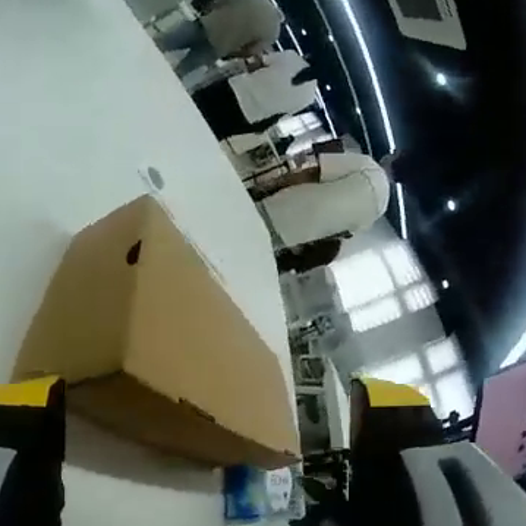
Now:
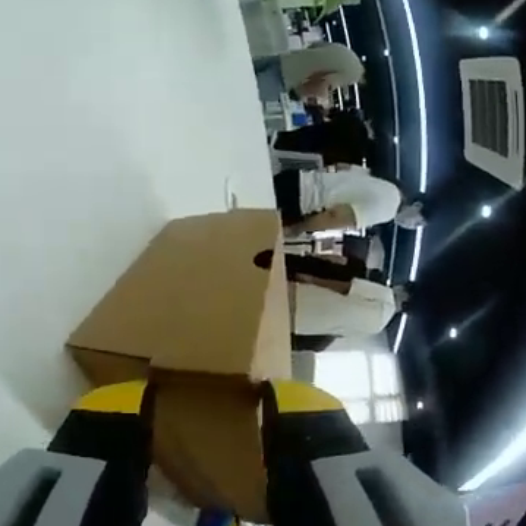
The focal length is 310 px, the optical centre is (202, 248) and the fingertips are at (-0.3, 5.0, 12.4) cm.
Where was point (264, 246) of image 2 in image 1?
[133, 241]
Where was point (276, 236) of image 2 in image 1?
[145, 224]
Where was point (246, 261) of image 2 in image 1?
[121, 261]
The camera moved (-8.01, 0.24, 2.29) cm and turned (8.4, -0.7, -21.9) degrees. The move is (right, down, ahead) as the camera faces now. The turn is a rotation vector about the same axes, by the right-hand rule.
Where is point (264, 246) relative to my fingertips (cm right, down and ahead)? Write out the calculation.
In image 1: (133, 241)
Lens distortion: small
With the camera's turn undone = (133, 241) rotated by (-8.4, 0.7, 21.9) degrees = (136, 261)
Shift in x = 136 - 264 = -128 px
Pixels from centre = 136 - 202 = -66 px
Depth = (focal length * move right - pixels from centre * move ahead) / shift = (310 * (-8.01) - (-66) * 2.29) / (-128) = (-2483.1 - (-151.14)) / (-128) = -2331.96 / (-128) = 18.2 cm
Right of the camera = (x - centre x) * depth / focal length = (264 - 202) * 18.2 / 310 = 3.6 cm
Down from the camera = (y - centre y) * depth / focal length = (246 - 248) * 18.2 / 310 = -0.1 cm
From the fingertips = (right, down, depth) - fingertips = (3.6, -0.1, 18.2) - (-0.3, 5.0, 12.4) = (3.9, -5.1, 5.8) cm
If I closed now, would that point be between the fingertips? no
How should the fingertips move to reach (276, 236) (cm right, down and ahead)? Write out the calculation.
In image 1: (145, 224)
Lens distortion: small
With the camera's turn undone = (145, 224) rotated by (-8.4, 0.7, 21.9) degrees = (154, 250)
Shift in x = 154 - 276 = -122 px
Pixels from centre = 154 - 202 = -48 px
Depth = (focal length * move right - pixels from centre * move ahead) / shift = (310 * (-8.01) - (-48) * 2.29) / (-122) = (-2483.1 - (-109.92)) / (-122) = -2373.18 / (-122) = 19.5 cm
Right of the camera = (x - centre x) * depth / focal length = (276 - 202) * 19.5 / 310 = 4.7 cm
Down from the camera = (y - centre y) * depth / focal length = (236 - 248) * 19.5 / 310 = -0.8 cm
From the fingertips = (right, down, depth) - fingertips = (4.7, -0.8, 19.5) - (-0.3, 5.0, 12.4) = (5.0, -5.8, 7.1) cm
If I closed now, would that point be between the fingertips? no
